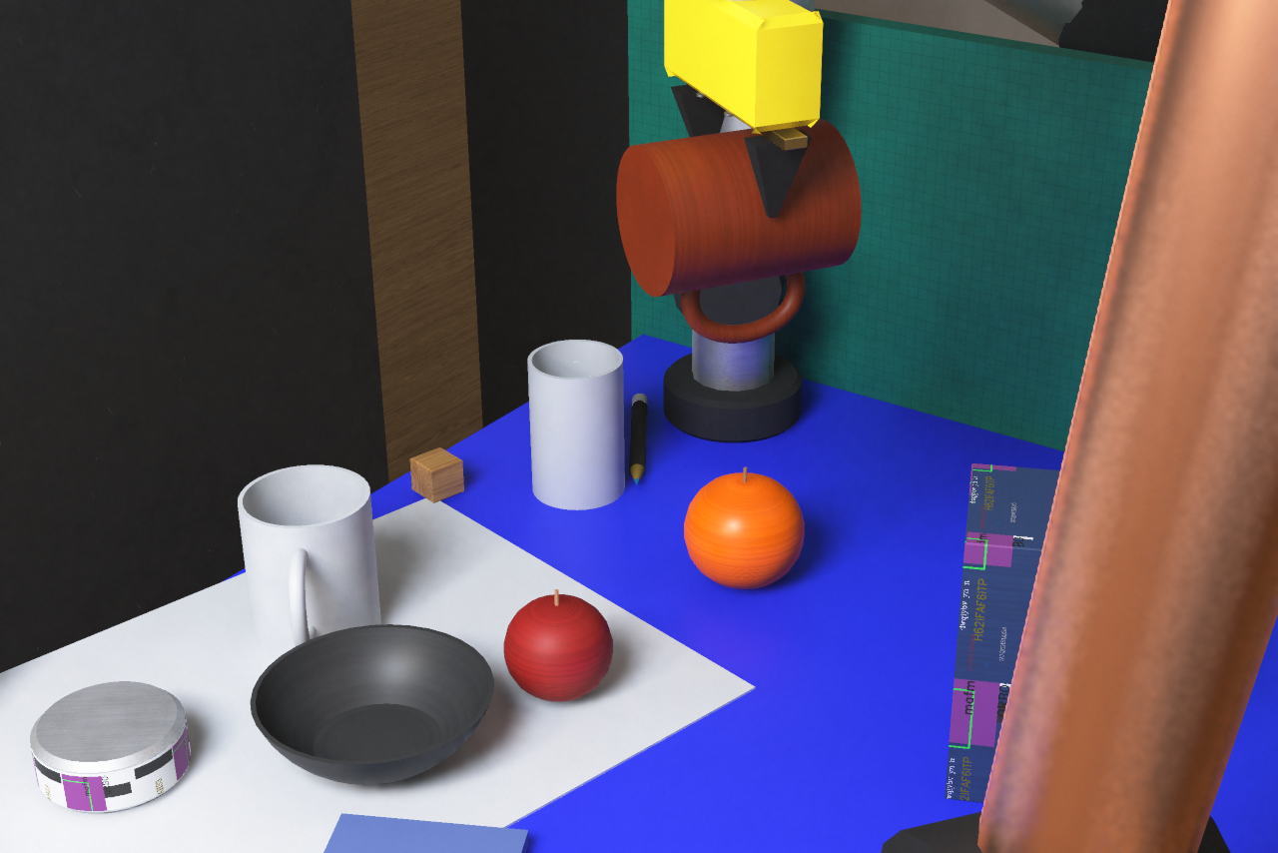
viewer distance to the marker near (638, 436)	55.6 in
point (1013, 13) range from camera	52.8 in
the bowl near (372, 702) distance from viewpoint	44.1 in
depth of the mug near (308, 560)	44.6 in
point (843, 676) or point (1180, 209) farther away	point (843, 676)
the can near (110, 747) camera depth	40.6 in
